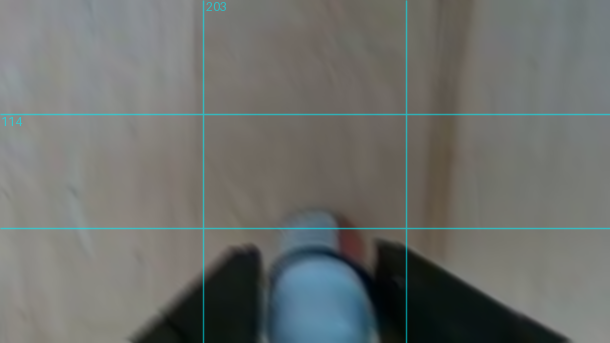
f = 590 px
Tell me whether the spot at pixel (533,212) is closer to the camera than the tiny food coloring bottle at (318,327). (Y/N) N.
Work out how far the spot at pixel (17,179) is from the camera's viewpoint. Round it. 0.12 m.
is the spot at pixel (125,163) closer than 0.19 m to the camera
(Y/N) Y.
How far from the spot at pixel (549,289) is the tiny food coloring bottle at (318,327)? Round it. 0.05 m.
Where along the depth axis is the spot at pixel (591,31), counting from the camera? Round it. 0.10 m.
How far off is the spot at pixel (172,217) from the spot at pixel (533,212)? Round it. 0.07 m.
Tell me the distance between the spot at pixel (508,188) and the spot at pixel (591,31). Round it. 0.03 m.
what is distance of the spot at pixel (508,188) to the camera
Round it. 0.11 m.
